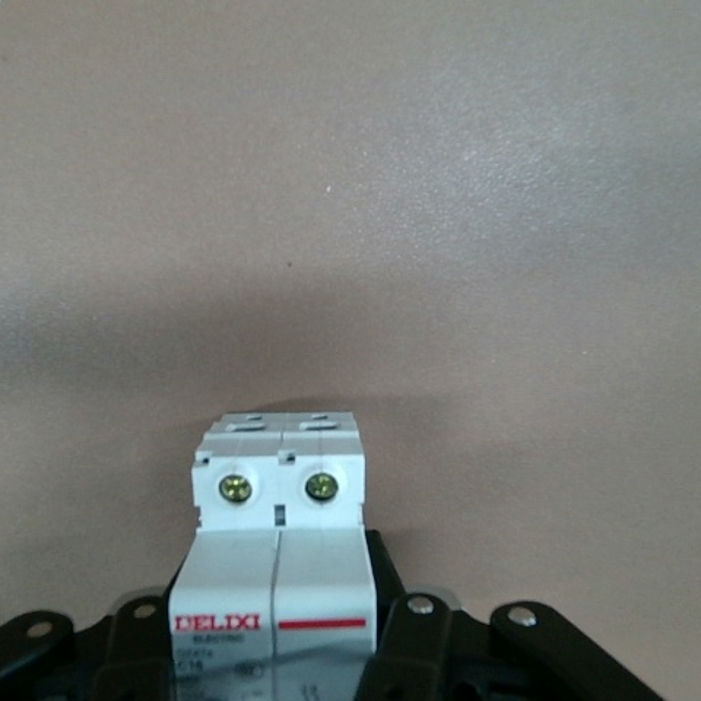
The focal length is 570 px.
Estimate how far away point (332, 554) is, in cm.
11.5
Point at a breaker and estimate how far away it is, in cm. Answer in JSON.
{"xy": [273, 592], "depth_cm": 10.4}
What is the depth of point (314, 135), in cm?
14.8
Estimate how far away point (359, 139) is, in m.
0.148
